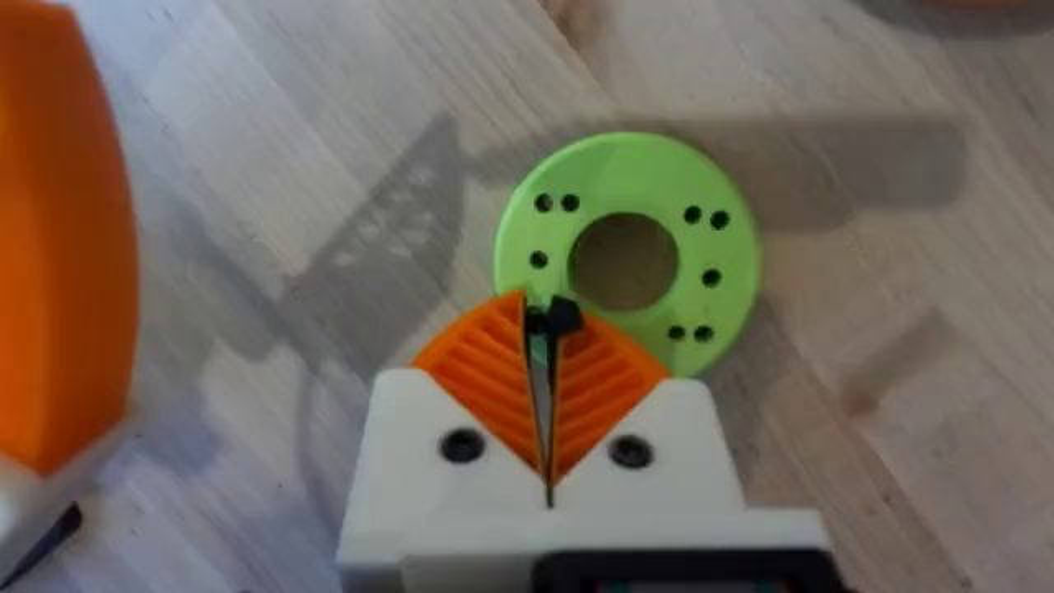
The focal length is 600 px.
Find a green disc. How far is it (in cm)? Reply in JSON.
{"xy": [631, 173], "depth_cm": 20.3}
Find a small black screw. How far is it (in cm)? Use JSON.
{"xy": [463, 445], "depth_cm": 12.2}
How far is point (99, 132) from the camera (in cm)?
7.1
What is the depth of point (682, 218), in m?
0.205
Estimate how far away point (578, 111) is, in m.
0.209
